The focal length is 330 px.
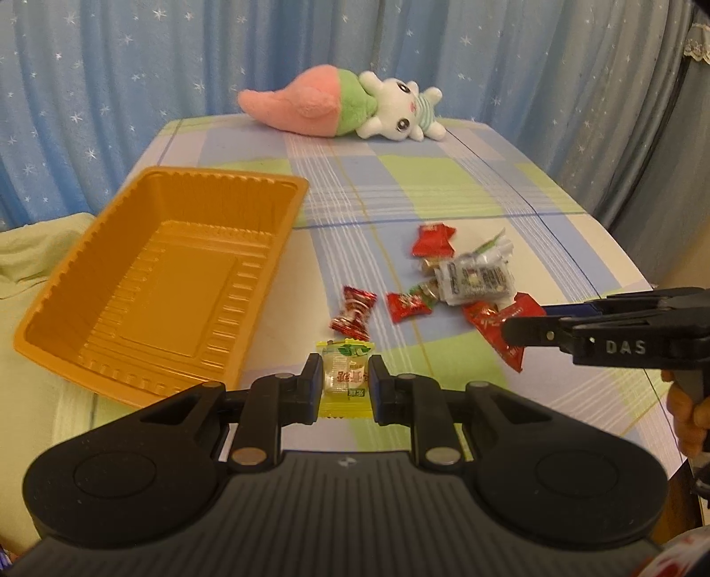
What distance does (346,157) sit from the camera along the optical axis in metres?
0.521

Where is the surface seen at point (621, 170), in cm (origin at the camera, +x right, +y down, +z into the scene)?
(117.4, -47.2, 98.5)

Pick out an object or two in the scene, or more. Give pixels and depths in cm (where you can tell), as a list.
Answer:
- red packet (432,239): 36.6 cm
- twisted red candy (354,311): 29.2 cm
- clear printed pouch (477,277)
- empty orange tray (155,283): 30.7 cm
- checked tablecloth (400,186): 47.5 cm

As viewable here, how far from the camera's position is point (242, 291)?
1.032ft

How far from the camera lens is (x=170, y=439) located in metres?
0.060

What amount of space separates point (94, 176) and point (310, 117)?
0.649 metres

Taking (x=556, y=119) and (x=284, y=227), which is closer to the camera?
(x=284, y=227)

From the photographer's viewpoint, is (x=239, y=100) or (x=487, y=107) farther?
(x=487, y=107)

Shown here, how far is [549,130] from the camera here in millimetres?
839

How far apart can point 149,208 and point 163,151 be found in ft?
0.786

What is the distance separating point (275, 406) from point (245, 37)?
0.778m

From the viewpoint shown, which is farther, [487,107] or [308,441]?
[487,107]

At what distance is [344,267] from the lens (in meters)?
0.352

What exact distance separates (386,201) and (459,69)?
0.562m

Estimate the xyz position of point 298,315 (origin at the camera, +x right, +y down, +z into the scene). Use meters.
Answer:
(-0.044, 0.032, 0.304)

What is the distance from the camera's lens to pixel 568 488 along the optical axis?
4.2 centimetres

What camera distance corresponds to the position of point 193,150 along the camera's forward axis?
50.8 centimetres

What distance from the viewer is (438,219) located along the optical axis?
42.9cm
